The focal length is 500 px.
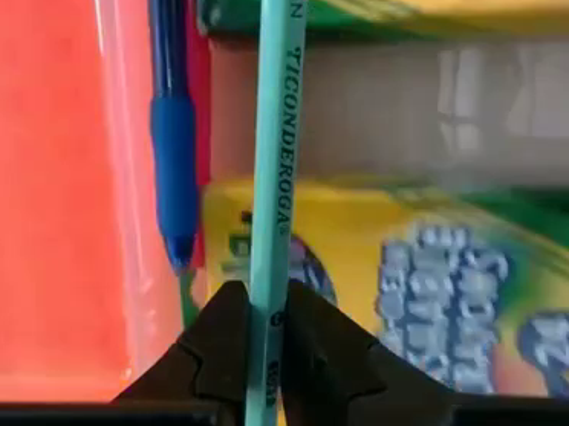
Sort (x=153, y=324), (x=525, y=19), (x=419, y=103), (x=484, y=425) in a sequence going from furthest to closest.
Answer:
(x=153, y=324) > (x=419, y=103) > (x=525, y=19) > (x=484, y=425)

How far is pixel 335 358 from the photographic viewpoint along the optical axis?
0.232ft

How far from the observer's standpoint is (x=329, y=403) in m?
0.063

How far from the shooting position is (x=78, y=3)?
150 millimetres

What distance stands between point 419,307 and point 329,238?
29mm

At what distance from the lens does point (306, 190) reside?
5.18 inches

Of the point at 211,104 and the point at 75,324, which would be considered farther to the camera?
the point at 75,324

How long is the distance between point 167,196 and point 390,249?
59mm

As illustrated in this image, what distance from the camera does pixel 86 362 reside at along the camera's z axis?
0.586ft

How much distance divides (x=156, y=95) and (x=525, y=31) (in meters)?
0.090

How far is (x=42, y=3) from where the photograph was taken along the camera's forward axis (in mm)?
152

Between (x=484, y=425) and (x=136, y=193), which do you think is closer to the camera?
(x=484, y=425)

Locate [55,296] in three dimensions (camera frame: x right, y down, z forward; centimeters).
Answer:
(-8.5, 3.1, 17.5)

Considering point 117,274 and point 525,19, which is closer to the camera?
point 525,19

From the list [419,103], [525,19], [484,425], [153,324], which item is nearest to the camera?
[484,425]

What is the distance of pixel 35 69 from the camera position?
0.158m

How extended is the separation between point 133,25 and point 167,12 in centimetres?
3.0

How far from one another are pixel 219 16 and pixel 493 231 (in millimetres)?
85

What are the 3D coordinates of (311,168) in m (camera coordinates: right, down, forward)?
(0.007, -0.013, 0.146)

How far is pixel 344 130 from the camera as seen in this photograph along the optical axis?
0.469 ft

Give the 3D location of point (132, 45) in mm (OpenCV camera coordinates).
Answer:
(-47, -52, 147)

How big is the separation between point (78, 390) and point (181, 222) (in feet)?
0.329

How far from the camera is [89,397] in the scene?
0.182m
